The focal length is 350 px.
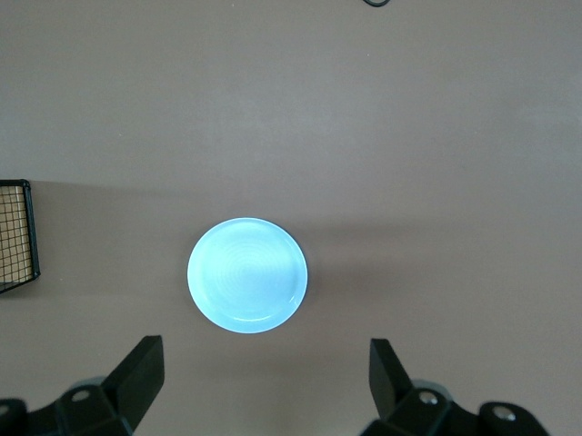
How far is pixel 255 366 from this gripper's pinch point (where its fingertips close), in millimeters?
465

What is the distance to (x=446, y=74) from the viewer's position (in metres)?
0.518

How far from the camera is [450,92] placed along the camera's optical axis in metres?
0.521

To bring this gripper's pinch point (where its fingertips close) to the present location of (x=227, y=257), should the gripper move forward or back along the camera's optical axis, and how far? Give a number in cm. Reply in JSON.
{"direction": "forward", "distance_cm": 39.5}

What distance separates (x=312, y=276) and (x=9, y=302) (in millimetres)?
498

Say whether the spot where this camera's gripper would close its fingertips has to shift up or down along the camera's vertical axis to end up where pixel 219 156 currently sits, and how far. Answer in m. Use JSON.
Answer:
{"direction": "up", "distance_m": 0.156}

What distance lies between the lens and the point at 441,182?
54.0 cm

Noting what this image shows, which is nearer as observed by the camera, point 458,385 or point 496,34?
point 496,34

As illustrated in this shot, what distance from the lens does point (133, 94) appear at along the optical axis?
0.524 metres

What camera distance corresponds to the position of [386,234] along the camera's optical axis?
0.553 m

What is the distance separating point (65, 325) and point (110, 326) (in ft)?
0.244

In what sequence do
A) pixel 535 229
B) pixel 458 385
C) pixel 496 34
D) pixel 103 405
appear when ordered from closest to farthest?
pixel 103 405, pixel 496 34, pixel 535 229, pixel 458 385

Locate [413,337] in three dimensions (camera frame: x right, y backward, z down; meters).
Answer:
(0.197, -0.576, 0.195)

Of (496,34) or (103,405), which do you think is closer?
(103,405)

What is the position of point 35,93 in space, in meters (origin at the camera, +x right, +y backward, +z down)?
(-0.388, -0.525, -0.191)

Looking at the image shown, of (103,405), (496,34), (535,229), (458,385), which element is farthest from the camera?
(458,385)

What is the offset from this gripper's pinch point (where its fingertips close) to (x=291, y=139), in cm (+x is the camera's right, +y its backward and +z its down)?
(0.8, -36.9, -18.1)

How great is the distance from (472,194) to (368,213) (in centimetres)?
16.3

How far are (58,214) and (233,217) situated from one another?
27.7cm

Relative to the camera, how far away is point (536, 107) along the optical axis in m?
0.523

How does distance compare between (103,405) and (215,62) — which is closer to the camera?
(103,405)

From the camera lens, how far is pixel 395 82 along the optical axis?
1.705ft

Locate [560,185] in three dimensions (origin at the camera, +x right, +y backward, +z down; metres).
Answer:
(0.414, -0.540, -0.052)

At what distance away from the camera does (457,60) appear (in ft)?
1.688

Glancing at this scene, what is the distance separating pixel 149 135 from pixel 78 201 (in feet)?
0.509

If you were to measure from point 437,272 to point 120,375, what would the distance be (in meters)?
0.530

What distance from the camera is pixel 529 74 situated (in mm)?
517
